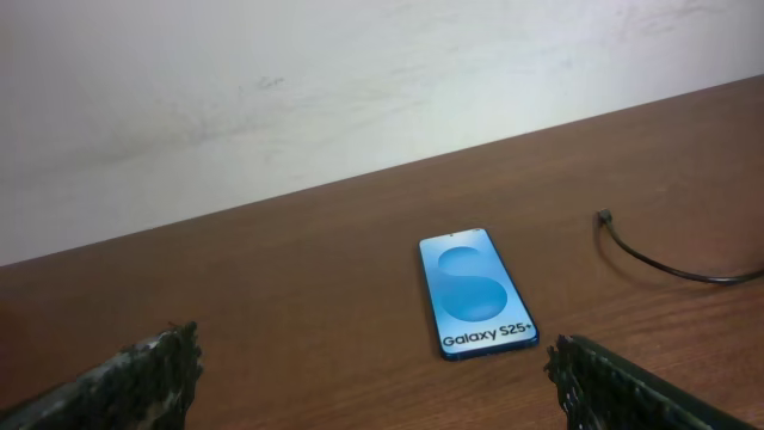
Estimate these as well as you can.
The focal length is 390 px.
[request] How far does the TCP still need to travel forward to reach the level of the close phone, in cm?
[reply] Looks like 17.3cm.
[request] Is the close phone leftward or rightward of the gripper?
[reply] From what I can see, right.
